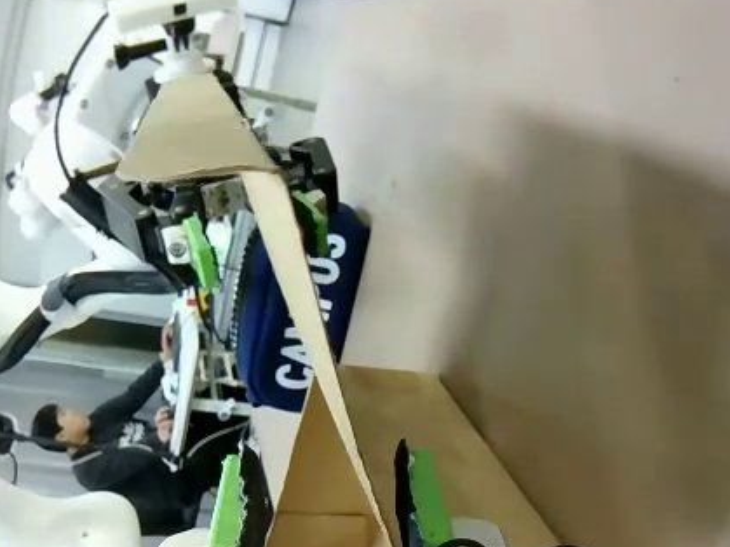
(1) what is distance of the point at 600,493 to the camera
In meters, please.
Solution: 0.262 meters
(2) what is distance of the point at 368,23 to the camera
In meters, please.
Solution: 0.669 meters
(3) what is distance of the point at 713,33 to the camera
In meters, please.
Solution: 0.231 meters
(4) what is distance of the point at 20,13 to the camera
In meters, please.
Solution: 4.520 meters
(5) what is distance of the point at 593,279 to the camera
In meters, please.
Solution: 0.294 meters
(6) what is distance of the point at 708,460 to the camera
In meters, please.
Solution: 0.210 meters
